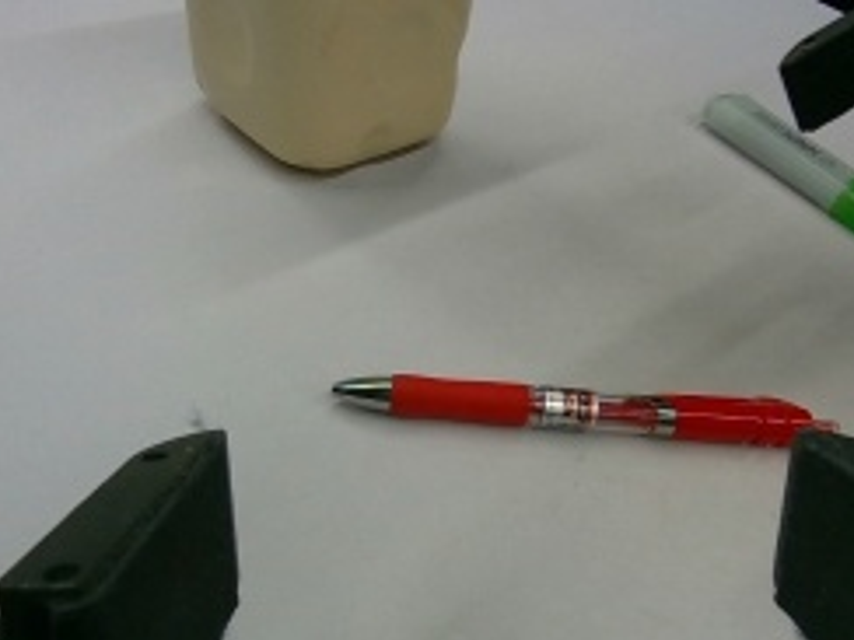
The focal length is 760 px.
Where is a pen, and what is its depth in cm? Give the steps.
Pixel: (750, 421)
Edges: (333, 395), (833, 425)
Size in pixels = √((833 - 333)² + (425 - 395)²) = 501 px
True size ≈ 15.2 cm
Depth = focal length × true size / size in pixels = 760 × 15.2 / 501 = 23.1 cm
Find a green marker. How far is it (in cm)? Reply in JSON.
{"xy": [852, 197], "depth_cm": 31.6}
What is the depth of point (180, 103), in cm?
30.8
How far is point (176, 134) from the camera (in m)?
0.292
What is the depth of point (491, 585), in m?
0.182
